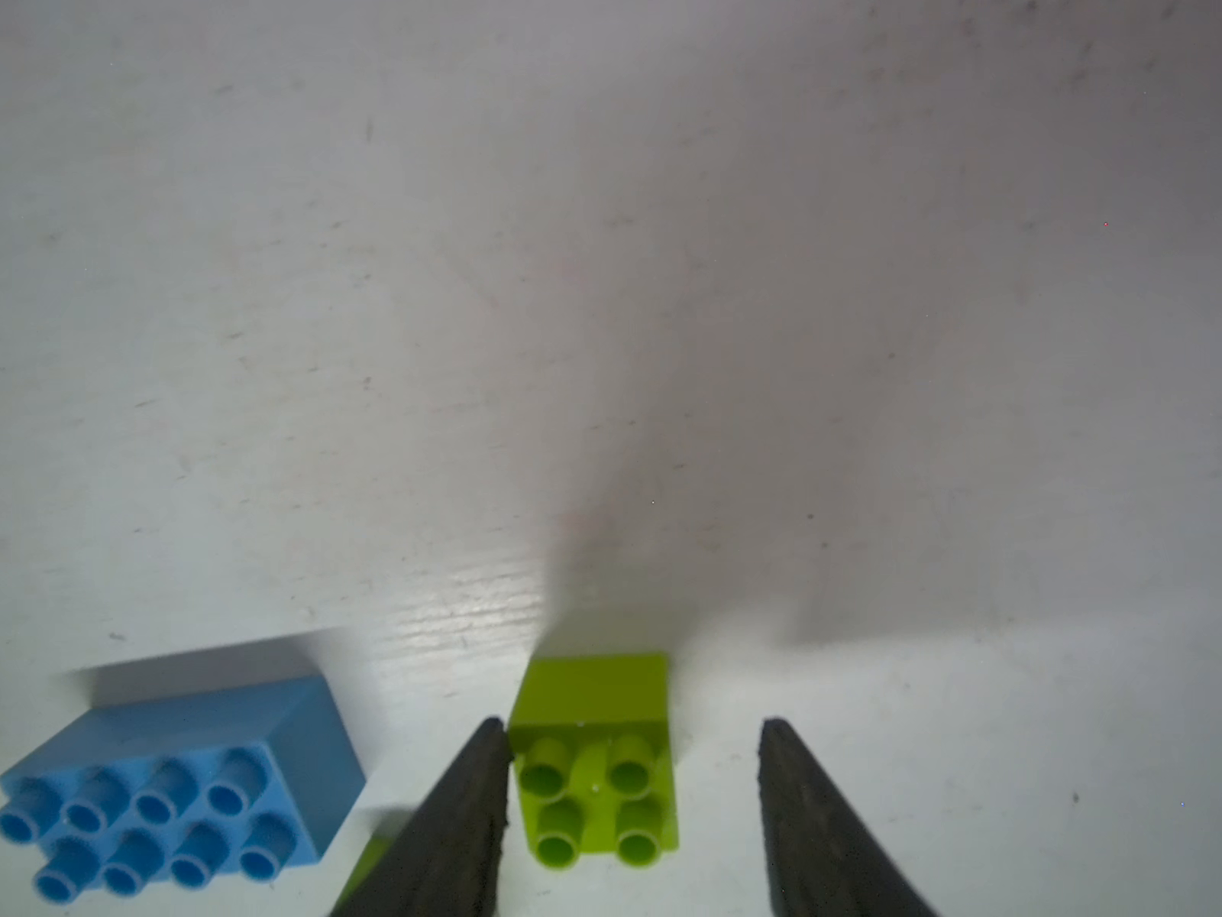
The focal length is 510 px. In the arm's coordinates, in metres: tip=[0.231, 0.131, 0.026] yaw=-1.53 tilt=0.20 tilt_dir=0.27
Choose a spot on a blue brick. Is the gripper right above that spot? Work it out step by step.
Blue brick: pixel (192, 788)
Going straight down, the gripper lands at: (625, 750)
Error right in the image ≈ -0.088 m
Error up in the image ≈ -0.014 m
Image right, in the arm's axes = (cos(yaw), sin(yaw)) = (cos(-1.53), sin(-1.53)) = (0.041, -0.999)
Image up, in the arm's axes = (-sin(yaw), cos(yaw)) = (0.999, 0.041)
Move = error right × image right + error up × image up = -0.088 × (0.041, -0.999) + (-0.014) × (0.999, 0.041) = (-0.018, 0.087) m
Goal = tip + move = (0.231, 0.131) + (-0.018, 0.087) = (0.213, 0.218) m
Length of the move = √((-0.018)² + 0.087²) = 0.089 m
Lined up (within 0.02 m)? 0.089 ≥ 0.02, so no
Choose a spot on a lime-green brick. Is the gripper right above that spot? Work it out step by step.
Lime-green brick: pixel (589, 714)
Going straight down, the gripper lands at: (625, 750)
Error right in the image ≈ -0.007 m
Error up in the image ≈ 0.008 m
Image right, in the arm's axes = (cos(yaw), sin(yaw)) = (cos(-1.53), sin(-1.53)) = (0.041, -0.999)
Image up, in the arm's axes = (-sin(yaw), cos(yaw)) = (0.999, 0.041)
Move = error right × image right + error up × image up = -0.007 × (0.041, -0.999) + 0.008 × (0.999, 0.041) = (0.008, 0.007) m
Goal = tip + move = (0.231, 0.131) + (0.008, 0.007) = (0.239, 0.138) m
Length of the move = √(0.008² + 0.007²) = 0.011 m
Lined up (within 0.02 m)? 0.011 < 0.02, so yes
